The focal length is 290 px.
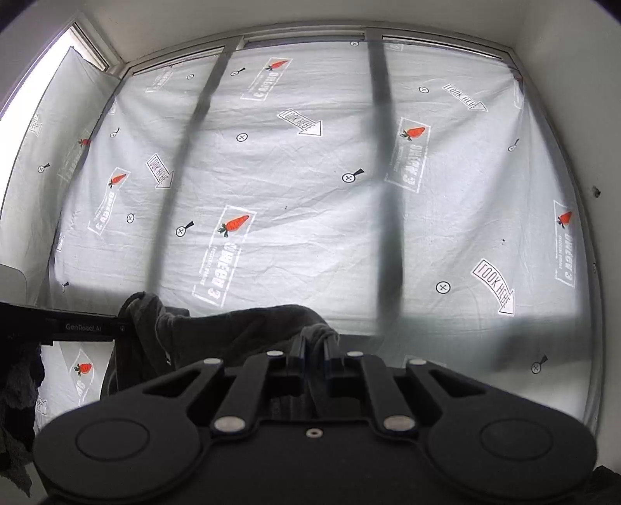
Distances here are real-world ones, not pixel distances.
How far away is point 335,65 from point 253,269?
671 mm

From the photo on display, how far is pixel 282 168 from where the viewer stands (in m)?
0.647

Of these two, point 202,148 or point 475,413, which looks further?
point 202,148

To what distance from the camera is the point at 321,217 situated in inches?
24.00

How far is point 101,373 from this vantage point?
57.6 cm

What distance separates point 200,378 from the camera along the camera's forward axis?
0.076 m

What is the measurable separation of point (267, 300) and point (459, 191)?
49.8 cm

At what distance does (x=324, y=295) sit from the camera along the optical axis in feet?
1.893

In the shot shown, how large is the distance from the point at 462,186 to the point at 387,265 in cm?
27.6

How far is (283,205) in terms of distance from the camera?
24.56 inches

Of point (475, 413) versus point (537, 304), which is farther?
point (537, 304)

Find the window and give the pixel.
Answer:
(92, 58)

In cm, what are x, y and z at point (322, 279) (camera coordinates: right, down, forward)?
(1.2, 2.1, 58.4)

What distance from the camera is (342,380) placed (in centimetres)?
9.3

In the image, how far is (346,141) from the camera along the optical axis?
0.651 m

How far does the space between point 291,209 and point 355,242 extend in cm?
15.6

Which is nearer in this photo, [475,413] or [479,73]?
[475,413]

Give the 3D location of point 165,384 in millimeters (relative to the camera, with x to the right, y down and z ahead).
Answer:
(-44, 34, 71)
